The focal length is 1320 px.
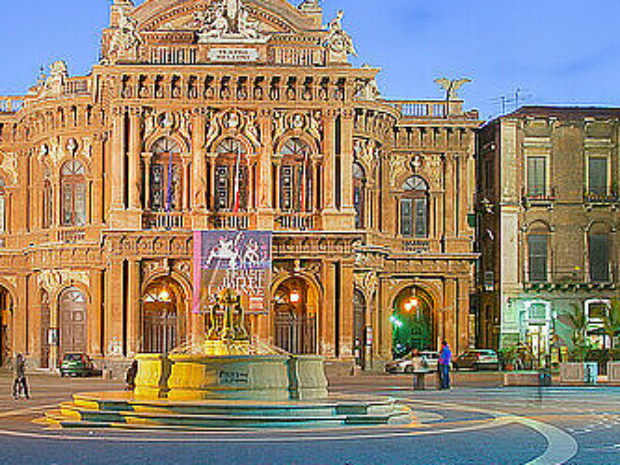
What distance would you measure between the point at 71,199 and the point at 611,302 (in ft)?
89.2

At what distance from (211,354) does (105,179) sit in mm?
32228

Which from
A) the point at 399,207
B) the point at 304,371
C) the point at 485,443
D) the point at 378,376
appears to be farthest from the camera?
the point at 399,207

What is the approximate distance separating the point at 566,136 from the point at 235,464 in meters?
50.7

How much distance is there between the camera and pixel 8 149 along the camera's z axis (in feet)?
211

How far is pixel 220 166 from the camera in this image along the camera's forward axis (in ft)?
193

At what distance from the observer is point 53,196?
62.3 m

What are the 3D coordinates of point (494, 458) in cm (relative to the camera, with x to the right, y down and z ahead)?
(270, 331, 1956)

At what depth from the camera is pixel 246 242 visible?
186 feet

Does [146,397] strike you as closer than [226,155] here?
Yes

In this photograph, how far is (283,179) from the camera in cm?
5921

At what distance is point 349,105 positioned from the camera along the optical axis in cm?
5905

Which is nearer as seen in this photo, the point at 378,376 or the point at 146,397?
the point at 146,397

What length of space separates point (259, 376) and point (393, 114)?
3938 centimetres

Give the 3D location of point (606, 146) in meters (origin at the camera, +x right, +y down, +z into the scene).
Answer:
(14.94, -4.39, 67.11)

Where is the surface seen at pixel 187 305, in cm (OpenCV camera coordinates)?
(-550, 329, 5877)

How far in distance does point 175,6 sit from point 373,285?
16379 millimetres

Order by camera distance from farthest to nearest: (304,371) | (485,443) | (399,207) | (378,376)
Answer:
(399,207)
(378,376)
(304,371)
(485,443)

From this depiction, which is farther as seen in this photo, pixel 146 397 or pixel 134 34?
pixel 134 34

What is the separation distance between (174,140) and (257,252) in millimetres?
6497

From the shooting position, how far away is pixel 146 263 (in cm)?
5787

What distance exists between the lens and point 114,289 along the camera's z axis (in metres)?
57.6

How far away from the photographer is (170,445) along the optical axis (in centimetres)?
2174
